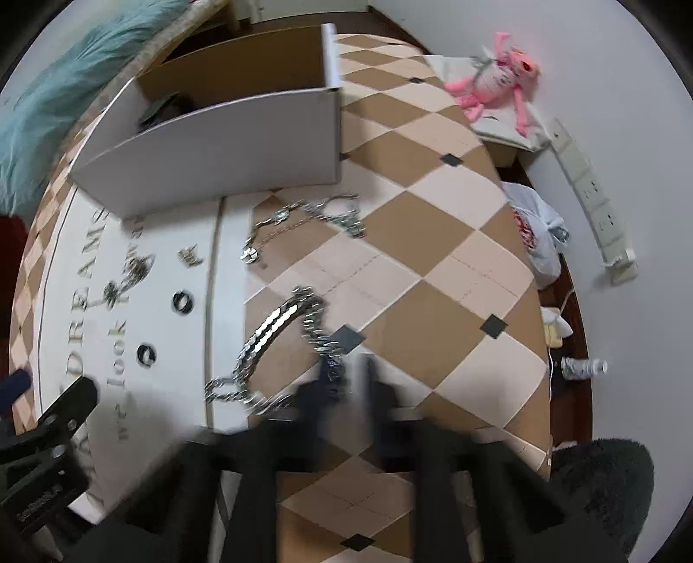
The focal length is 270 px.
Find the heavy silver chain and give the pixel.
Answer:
(276,329)

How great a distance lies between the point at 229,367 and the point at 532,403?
0.174 m

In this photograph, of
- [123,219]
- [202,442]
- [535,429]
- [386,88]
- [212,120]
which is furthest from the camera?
[386,88]

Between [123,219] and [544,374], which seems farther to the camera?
[123,219]

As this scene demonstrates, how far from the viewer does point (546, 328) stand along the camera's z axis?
1.538ft

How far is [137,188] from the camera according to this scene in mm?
124

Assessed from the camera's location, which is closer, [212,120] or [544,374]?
[212,120]

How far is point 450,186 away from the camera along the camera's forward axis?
6.20 inches

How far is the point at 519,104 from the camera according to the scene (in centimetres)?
46.6

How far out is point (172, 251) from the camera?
0.144 m

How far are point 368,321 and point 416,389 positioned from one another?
43mm

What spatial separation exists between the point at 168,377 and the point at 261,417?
0.061 metres

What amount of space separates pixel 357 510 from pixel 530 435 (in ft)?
0.359

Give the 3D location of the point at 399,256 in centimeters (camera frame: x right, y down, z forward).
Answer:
(3.0, -2.1, 14.3)

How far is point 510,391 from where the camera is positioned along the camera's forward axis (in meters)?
0.122

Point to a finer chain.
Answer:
[303,221]

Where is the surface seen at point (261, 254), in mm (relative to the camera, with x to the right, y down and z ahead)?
(-46, -22, 143)

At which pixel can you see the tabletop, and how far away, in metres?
(432, 243), 0.146 metres

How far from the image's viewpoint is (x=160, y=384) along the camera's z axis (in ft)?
0.401

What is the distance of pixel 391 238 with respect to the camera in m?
0.146
